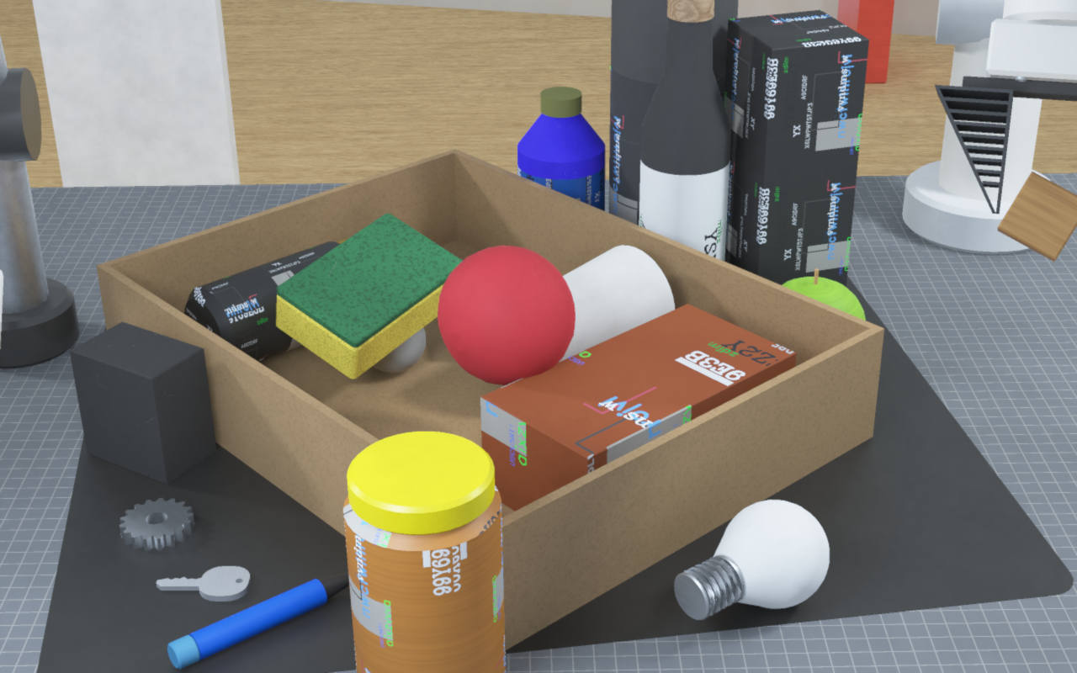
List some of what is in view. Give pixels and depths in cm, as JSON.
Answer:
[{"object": "bulb", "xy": [759, 562], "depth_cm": 77.8}, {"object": "marker", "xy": [254, 620], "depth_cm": 78.7}]

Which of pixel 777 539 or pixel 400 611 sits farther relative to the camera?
pixel 777 539

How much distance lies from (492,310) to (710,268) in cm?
20.0

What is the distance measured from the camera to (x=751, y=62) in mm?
1030

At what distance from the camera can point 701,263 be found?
101.4 cm

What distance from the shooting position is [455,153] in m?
1.177

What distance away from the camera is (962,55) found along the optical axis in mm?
1158

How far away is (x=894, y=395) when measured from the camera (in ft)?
3.284

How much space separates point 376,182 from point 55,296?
0.784 ft

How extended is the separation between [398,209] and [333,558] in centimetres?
37.6

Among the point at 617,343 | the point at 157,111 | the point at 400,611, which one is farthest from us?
the point at 157,111

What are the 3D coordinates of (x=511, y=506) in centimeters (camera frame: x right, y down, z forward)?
(-1.5, 9.7, 88.4)

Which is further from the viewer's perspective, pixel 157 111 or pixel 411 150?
pixel 411 150

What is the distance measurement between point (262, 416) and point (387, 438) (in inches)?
7.68

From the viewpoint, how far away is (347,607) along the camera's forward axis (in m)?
0.814

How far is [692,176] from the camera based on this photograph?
102.9 centimetres

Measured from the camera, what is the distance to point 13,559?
33.63 inches

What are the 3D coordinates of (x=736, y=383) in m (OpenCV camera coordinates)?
(0.112, 0.026, 0.883)
